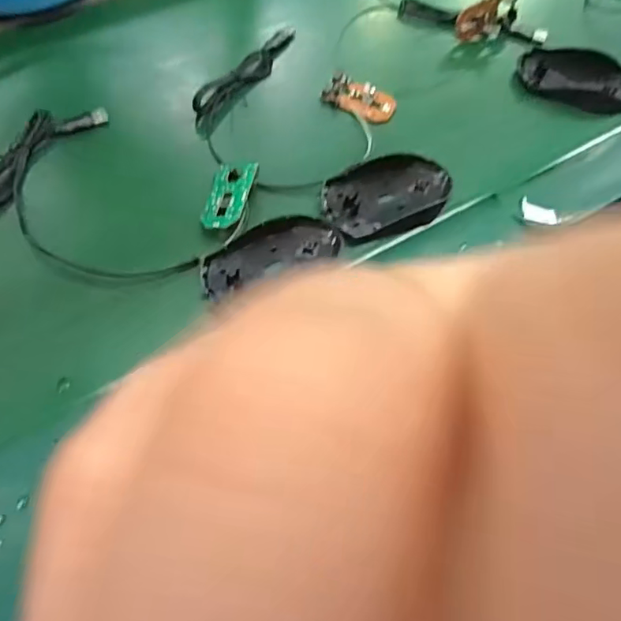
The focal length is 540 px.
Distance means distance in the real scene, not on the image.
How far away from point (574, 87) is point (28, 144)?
52.4 cm

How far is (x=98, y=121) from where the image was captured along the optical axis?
46.5 centimetres

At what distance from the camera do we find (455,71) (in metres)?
0.55

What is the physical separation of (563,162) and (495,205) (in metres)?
0.08

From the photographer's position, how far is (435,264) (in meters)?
0.42

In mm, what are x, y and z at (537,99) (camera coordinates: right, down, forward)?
(227, -214, 540)

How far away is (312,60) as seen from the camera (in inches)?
30.32

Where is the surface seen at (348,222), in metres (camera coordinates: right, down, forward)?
(0.030, -0.075, 0.446)

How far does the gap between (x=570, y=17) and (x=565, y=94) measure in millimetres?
146

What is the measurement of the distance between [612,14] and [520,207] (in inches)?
13.17

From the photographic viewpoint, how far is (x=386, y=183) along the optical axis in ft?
1.54

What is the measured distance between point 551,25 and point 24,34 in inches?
22.97

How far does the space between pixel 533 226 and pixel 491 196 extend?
0.135 ft

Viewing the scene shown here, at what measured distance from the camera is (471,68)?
0.55 meters

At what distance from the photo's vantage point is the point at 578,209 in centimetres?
46.8

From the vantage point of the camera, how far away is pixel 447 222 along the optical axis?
1.500ft

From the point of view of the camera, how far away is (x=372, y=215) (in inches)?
17.91

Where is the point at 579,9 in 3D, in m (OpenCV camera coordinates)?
(0.309, -0.349, 0.610)
